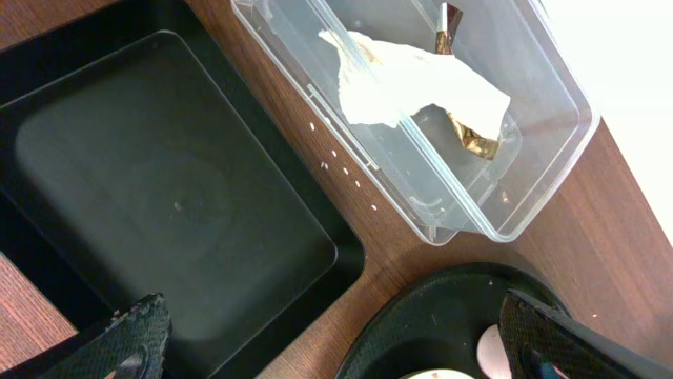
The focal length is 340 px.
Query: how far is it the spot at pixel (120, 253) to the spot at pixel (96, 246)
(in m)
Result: 0.017 m
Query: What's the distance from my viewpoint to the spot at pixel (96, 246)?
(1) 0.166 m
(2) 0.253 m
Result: 2
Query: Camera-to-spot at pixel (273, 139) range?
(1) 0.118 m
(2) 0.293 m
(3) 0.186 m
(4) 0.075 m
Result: 2
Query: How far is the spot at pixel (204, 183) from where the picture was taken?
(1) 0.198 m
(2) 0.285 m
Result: 2
